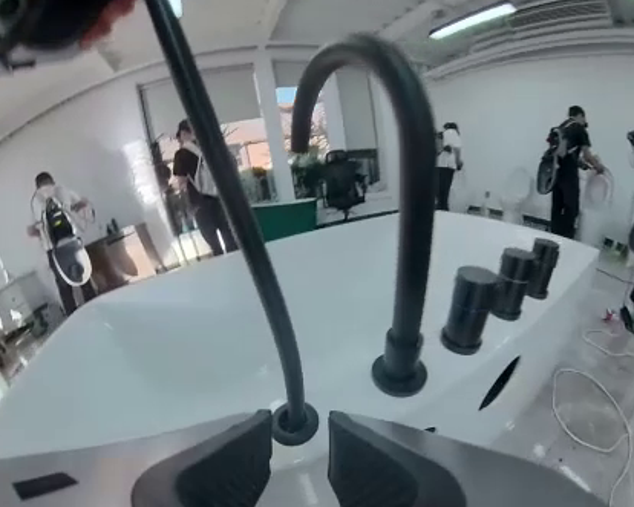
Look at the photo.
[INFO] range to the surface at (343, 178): 3.29 metres
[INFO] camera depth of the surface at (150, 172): 2.52 metres
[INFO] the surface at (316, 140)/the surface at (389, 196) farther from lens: the surface at (389, 196)
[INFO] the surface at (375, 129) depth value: 3.76 metres
